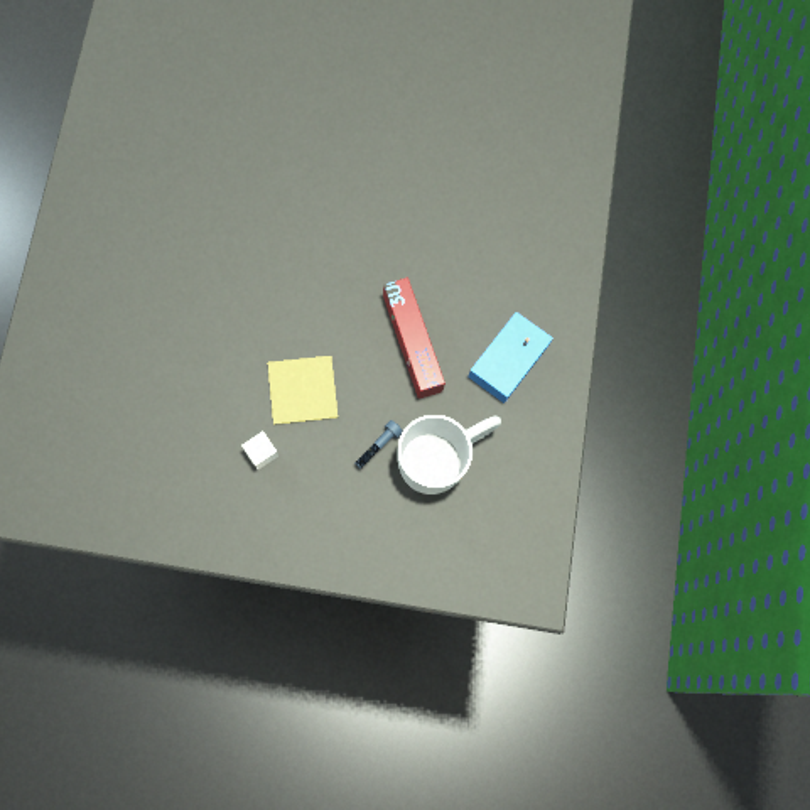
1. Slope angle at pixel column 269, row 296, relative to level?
0 deg
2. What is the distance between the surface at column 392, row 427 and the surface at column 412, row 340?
93 mm
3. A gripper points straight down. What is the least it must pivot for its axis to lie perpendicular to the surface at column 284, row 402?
0 deg
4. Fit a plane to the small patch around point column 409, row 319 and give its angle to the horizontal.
0 deg
